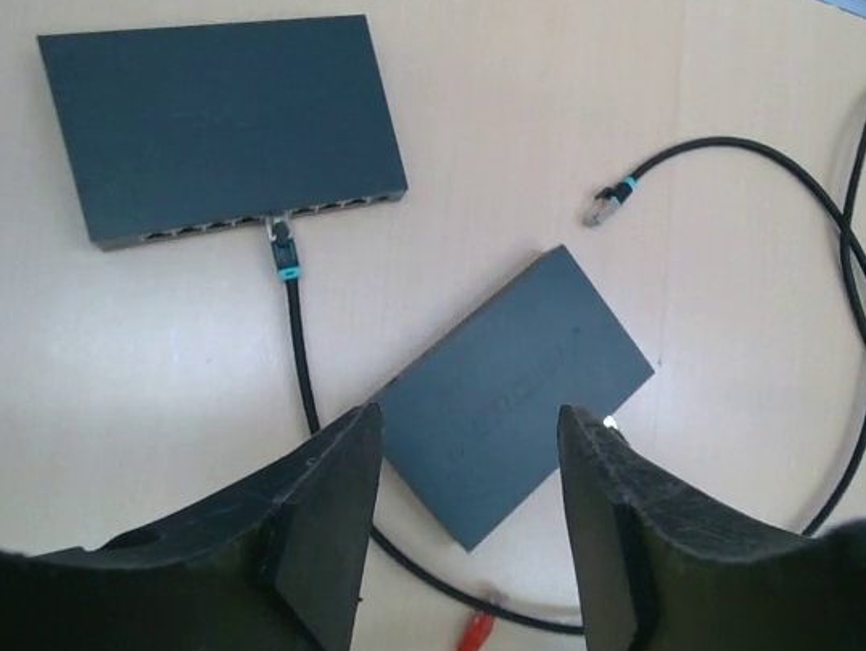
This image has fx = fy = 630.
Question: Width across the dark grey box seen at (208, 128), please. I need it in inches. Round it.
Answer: 4 in

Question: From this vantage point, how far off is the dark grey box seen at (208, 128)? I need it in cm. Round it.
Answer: 32 cm from the camera.

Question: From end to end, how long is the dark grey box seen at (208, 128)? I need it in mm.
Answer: close to 158 mm

